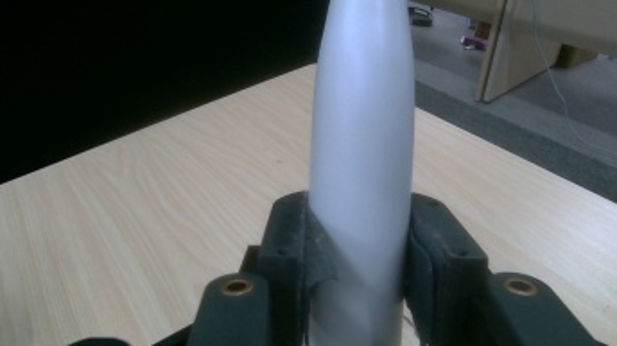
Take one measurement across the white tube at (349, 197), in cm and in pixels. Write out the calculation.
Actual size ≈ 2.3 cm
Edge pixels: (309, 195), (409, 200)
Apparent size = √((409 - 309)² + (200 - 195)²) = 100 px
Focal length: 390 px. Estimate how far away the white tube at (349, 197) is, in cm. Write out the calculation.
Distance from the camera = focal length · actual size / apparent size = 390 · 2.3 / 100 = 9.0 cm
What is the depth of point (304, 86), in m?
0.58
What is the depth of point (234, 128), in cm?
50.8
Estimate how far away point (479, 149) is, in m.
0.44
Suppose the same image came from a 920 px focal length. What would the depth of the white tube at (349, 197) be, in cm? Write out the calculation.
Distance from the camera = focal length · actual size / apparent size = 920 · 2.3 / 100 = 21.2 cm
